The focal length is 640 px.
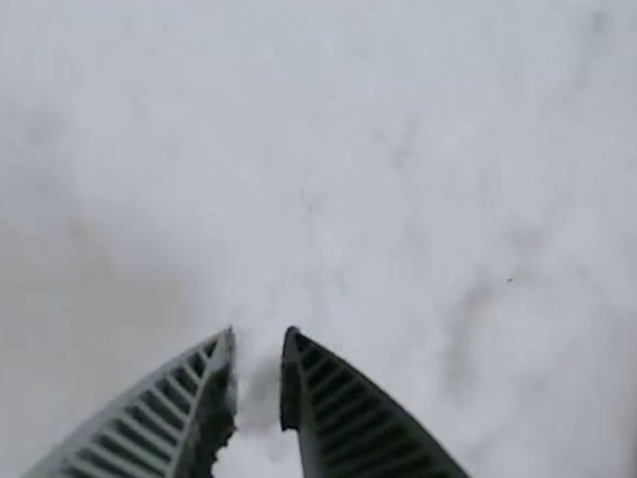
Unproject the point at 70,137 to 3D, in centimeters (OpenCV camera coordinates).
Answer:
(-5.8, -2.4, 14.6)

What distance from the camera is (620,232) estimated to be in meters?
0.155

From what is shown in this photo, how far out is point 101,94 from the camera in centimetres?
14.5

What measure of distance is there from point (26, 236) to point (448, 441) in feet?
0.365

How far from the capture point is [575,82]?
152 millimetres

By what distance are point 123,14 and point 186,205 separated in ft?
0.151

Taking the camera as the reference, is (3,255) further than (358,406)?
Yes

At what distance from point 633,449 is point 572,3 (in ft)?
0.344

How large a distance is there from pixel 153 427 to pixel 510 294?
0.092 metres

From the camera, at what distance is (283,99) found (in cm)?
14.8

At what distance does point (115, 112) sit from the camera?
14.6 cm

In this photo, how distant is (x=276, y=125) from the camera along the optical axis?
0.487 ft

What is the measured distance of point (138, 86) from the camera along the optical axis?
14.6 cm

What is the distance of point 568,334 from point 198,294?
87 millimetres

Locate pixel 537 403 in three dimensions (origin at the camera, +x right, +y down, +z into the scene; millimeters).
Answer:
(52, 39, 156)

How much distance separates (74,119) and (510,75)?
0.101 meters

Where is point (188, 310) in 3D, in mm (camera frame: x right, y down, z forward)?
(-31, 17, 149)

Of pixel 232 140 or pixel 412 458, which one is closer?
pixel 412 458

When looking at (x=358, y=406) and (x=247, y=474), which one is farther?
(x=247, y=474)

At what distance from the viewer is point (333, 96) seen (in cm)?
14.9

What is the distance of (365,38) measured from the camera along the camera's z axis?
0.486ft
